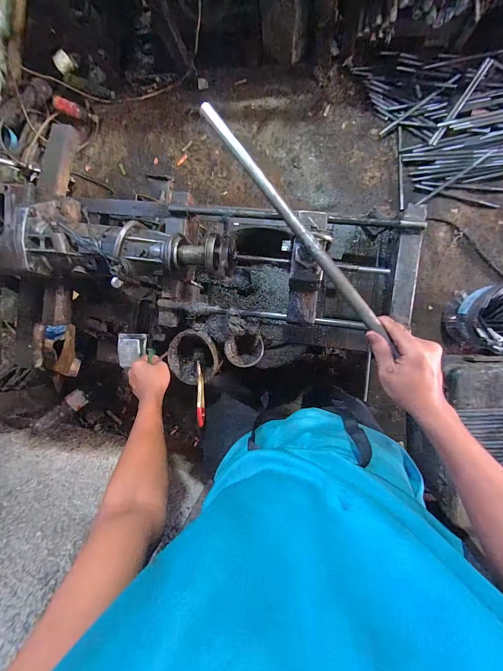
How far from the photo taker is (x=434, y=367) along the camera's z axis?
0.364m

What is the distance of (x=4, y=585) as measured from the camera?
674 mm

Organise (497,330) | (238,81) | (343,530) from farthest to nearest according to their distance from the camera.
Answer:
(238,81) > (497,330) > (343,530)

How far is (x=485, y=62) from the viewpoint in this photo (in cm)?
110.2

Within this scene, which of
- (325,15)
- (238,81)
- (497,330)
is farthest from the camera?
(238,81)

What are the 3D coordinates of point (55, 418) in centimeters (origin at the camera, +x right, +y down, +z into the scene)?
(-91.6, 38.9, 137.9)

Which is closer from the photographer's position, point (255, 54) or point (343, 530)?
point (343, 530)

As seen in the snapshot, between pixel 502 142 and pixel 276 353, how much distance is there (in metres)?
1.212

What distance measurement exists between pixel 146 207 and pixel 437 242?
1.119 meters

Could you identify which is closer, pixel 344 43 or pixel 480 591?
pixel 480 591

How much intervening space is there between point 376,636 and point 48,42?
7.165 ft

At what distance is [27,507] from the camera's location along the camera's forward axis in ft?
2.998

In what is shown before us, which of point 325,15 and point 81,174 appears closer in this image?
point 325,15

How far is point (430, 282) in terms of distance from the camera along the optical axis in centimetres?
121.4

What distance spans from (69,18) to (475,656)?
2.162 meters

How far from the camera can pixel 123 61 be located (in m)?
1.347

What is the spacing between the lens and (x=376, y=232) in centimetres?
63.7

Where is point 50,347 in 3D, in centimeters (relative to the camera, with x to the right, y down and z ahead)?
(-91.3, 5.4, 134.0)

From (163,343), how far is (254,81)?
4.059ft

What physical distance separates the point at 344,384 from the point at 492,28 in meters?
1.374

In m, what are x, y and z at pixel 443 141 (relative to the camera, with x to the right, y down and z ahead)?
(0.768, -0.775, 1.181)

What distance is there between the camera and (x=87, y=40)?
4.359 feet

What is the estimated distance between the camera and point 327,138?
1267 millimetres
